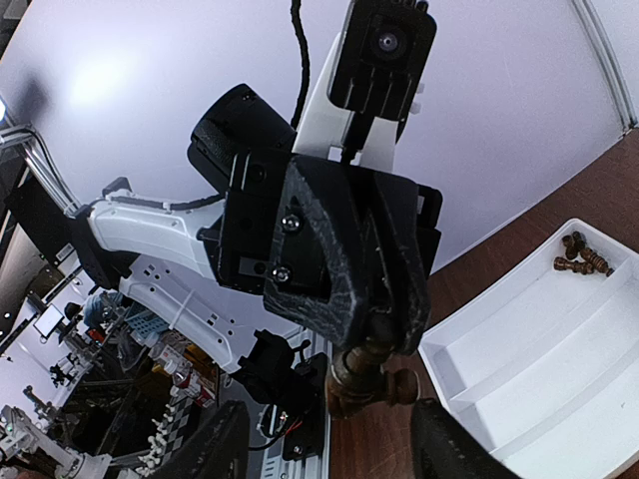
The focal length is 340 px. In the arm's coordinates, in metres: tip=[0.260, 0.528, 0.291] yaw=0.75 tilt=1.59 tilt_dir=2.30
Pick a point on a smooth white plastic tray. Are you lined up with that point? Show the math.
Smooth white plastic tray: at (533, 364)
Spot straight below the gripper: (333, 420)
Error right in the picture ≈ 0.083 m
Error up in the picture ≈ 0.163 m
Picture right, in the arm's axes = (cos(yaw), sin(yaw)) = (cos(0.75), sin(0.75)) = (0.732, 0.682)
Picture up, in the arm's axes = (-sin(yaw), cos(yaw)) = (-0.682, 0.732)
Move = error right * picture right + error up * picture up = 0.083 * (0.732, 0.682) + 0.163 * (-0.682, 0.732) = (-0.050, 0.176) m
New position = tip + move = (0.260, 0.528) + (-0.050, 0.176) = (0.210, 0.704) m
Length of the move = sqrt((-0.050)^2 + 0.176^2) = 0.183 m
Lined up (within 0.02 m)? 0.183 >= 0.02, so no
